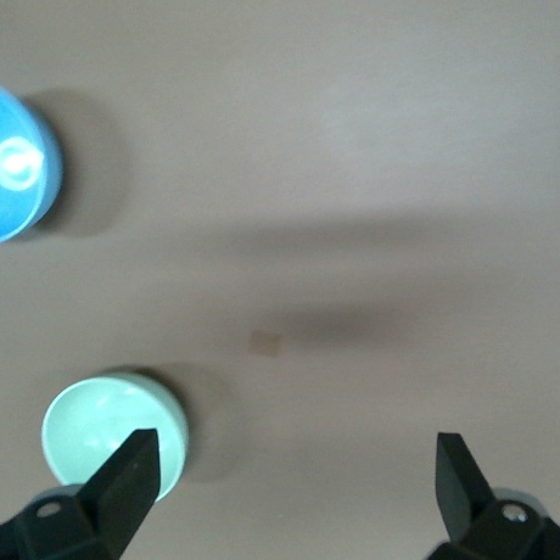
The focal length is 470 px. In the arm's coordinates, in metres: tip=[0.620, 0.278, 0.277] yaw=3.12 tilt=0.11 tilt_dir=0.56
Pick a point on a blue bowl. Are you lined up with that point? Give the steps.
Blue bowl: at (1, 161)
Where the gripper would land: (346, 281)
Offset right in the picture ≈ -0.311 m
Offset up in the picture ≈ 0.114 m
Picture right, in the arm's axes = (cos(yaw), sin(yaw)) = (cos(3.12), sin(3.12)) = (-1.000, 0.022)
Picture up, in the arm's axes = (-sin(yaw), cos(yaw)) = (-0.022, -1.000)
Move = offset right × picture right + offset up × picture up = -0.311 × (-1.000, 0.022) + 0.114 × (-0.022, -1.000) = (0.308, -0.121) m
New position = tip + move = (0.620, 0.278) + (0.308, -0.121) = (0.928, 0.157) m
Distance to move = √(0.308² + (-0.121)²) = 0.331 m
Lined up (within 0.02 m)? 0.331 ≥ 0.02, so no
